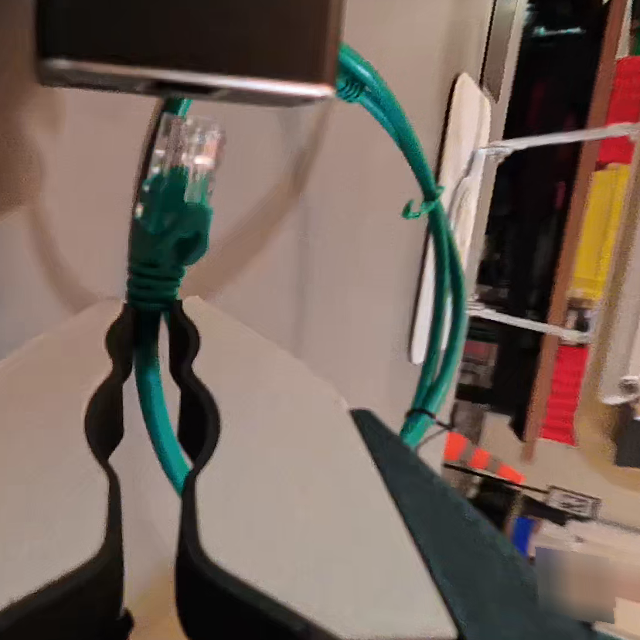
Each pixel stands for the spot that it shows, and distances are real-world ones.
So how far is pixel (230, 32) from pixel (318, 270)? 218 millimeters
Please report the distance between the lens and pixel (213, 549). 72 millimeters
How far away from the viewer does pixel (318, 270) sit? 318 millimeters
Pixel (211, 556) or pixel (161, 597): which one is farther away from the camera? pixel (161, 597)
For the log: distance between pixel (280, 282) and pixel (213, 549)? 211 millimeters
